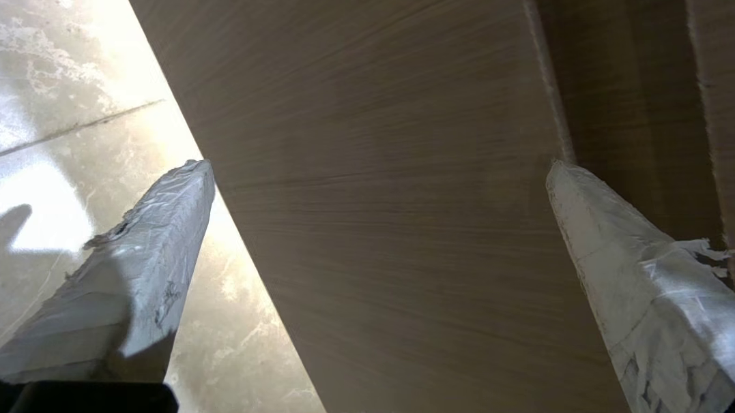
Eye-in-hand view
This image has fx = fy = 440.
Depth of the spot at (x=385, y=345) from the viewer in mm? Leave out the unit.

235

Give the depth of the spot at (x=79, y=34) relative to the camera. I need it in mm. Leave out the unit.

443

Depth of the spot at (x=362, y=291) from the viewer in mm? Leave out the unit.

227

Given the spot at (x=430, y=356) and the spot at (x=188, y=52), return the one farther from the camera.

spot at (x=188, y=52)

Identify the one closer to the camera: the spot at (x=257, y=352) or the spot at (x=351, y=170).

spot at (x=351, y=170)

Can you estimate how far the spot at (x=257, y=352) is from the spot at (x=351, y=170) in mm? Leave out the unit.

444

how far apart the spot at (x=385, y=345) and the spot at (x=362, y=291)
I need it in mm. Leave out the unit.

33

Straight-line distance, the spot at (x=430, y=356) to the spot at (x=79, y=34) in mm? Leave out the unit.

478

